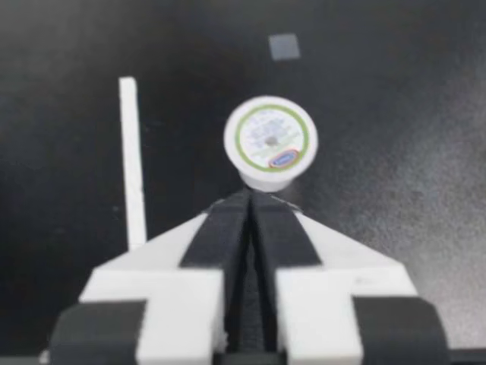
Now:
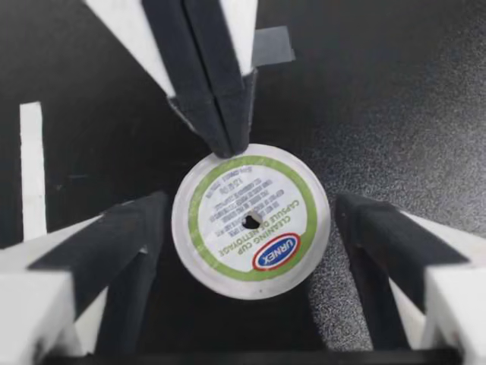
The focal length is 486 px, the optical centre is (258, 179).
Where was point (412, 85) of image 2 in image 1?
[373, 68]
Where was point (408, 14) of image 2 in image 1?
[372, 24]
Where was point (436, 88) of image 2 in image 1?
[387, 70]
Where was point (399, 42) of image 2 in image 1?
[365, 41]
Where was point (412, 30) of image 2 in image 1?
[374, 34]
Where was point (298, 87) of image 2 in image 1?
[301, 67]
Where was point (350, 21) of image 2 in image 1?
[335, 28]
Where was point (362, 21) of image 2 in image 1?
[343, 28]
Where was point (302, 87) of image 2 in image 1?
[304, 67]
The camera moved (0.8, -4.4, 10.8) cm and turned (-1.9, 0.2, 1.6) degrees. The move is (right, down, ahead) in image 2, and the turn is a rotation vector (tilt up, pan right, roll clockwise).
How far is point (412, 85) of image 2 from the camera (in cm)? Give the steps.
Match in image 1: (373, 68)
Lens distortion: small
Corrected for the turn = (373, 68) rotated by (1.9, -0.2, -1.6) degrees = (369, 48)
Parallax in x = 369 - 412 = -43 px
Pixels from centre = 369 - 258 = 111 px
Depth = (focal length * move right - pixels from centre * move ahead) / parallax = (486 * 0.8 - 111 * 10.8) / (-43) = (388.8 - 1198.8) / (-43) = -810 / (-43) = 18.8 cm
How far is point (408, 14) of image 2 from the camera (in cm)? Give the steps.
Match in image 1: (372, 24)
Lens distortion: small
Corrected for the turn = (372, 24) rotated by (1.9, -0.2, -1.6) degrees = (367, 3)
Parallax in x = 367 - 408 = -41 px
Pixels from centre = 367 - 258 = 109 px
Depth = (focal length * move right - pixels from centre * move ahead) / parallax = (486 * 0.8 - 109 * 10.8) / (-41) = (388.8 - 1177.2) / (-41) = -788.4 / (-41) = 19.2 cm
